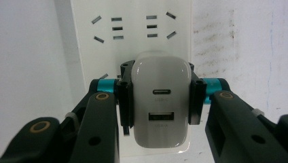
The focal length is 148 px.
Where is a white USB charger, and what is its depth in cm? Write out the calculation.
Position in the image: (160, 102)
Opposite edges: (161, 55), (161, 147)
Size in pixels = 147 - 55 = 92 px
Actual size: about 5.6 cm
Distance = focal length * actual size / size in pixels = 148 * 5.6 / 92 = 9.0 cm
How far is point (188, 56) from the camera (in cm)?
11.4
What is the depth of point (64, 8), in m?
0.128
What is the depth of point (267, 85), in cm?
15.5
